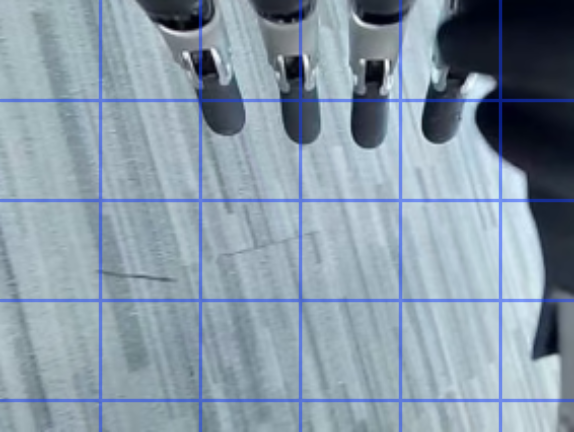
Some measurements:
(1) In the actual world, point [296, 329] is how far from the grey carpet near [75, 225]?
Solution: 40.3 centimetres
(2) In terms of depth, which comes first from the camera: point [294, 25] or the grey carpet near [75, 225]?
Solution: Point [294, 25]
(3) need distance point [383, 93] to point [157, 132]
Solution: 66.8 centimetres
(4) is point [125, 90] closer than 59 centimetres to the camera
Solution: No
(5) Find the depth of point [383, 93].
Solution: 15.9 centimetres
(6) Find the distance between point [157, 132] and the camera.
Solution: 77.9 centimetres
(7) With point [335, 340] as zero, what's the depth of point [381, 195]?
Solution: 18.6 centimetres
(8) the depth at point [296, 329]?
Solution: 86.6 centimetres
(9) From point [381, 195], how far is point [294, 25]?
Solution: 99.8 centimetres
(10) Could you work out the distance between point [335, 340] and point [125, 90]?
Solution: 57.1 centimetres
